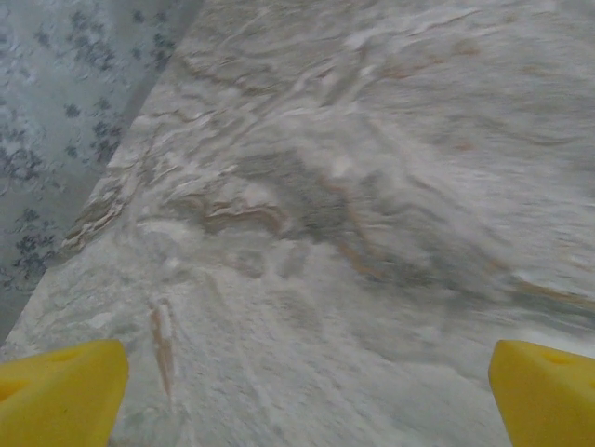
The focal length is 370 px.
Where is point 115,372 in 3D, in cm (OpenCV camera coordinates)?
(-4.6, 3.7, 8.9)

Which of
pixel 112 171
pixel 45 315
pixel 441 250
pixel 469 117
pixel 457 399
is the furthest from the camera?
pixel 112 171

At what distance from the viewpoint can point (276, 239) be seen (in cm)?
20.5

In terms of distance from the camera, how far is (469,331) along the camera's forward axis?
156 mm

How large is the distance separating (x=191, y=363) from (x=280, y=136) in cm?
14.5

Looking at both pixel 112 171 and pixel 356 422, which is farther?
pixel 112 171

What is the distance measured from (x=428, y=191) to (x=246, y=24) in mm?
220

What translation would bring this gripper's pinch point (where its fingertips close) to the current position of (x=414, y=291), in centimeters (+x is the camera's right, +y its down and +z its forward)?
(5.1, -0.3, 7.7)

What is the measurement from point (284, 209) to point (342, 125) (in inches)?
2.56

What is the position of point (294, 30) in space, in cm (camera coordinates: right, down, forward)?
(-0.6, -15.1, 28.3)

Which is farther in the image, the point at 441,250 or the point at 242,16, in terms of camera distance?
the point at 242,16

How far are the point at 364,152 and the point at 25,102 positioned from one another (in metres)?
0.256

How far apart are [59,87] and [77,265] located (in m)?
0.153

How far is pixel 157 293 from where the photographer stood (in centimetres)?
21.2

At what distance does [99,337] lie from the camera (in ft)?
0.692

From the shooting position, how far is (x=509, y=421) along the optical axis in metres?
0.085

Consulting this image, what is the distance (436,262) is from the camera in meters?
0.173

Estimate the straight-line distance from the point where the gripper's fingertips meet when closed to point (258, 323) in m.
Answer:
0.097

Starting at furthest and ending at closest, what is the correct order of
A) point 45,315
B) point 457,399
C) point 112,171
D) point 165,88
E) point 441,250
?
point 165,88 > point 112,171 > point 45,315 > point 441,250 > point 457,399

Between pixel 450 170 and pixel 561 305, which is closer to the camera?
pixel 561 305

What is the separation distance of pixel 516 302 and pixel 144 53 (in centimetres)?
37.3

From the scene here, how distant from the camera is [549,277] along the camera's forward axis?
0.156 metres

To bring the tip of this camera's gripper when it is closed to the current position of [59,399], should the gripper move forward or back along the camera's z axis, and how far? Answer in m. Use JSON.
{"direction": "back", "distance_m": 0.023}

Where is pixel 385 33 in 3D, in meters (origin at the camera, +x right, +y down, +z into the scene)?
(0.058, -0.133, 0.252)

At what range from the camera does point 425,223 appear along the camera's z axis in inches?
7.21

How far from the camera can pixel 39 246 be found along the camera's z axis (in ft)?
0.968

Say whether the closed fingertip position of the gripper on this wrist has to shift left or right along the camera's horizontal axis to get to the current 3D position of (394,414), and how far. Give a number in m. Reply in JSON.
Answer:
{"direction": "right", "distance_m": 0.037}
